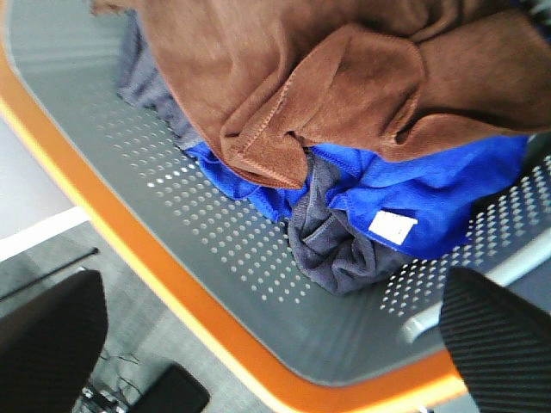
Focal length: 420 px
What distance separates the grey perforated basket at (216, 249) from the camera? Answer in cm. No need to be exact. I'd say 32 cm.
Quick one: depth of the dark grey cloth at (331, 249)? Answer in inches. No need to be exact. The camera is 14 in from the dark grey cloth at (331, 249).
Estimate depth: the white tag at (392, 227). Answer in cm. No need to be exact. 32 cm.
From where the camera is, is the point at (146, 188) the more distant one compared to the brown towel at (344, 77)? Yes.
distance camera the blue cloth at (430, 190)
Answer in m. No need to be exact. 0.30 m, roughly.
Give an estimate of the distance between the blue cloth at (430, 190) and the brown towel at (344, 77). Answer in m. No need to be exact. Straight line: 0.10 m.
